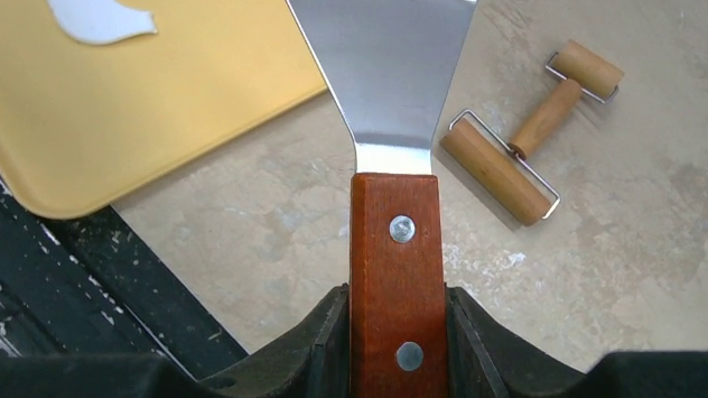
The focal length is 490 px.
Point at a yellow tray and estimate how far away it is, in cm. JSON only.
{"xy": [92, 116], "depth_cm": 35.4}
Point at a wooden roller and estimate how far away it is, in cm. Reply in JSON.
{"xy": [487, 164], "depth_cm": 40.0}
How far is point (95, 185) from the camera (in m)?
0.343
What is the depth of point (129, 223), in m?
0.346
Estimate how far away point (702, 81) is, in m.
0.524
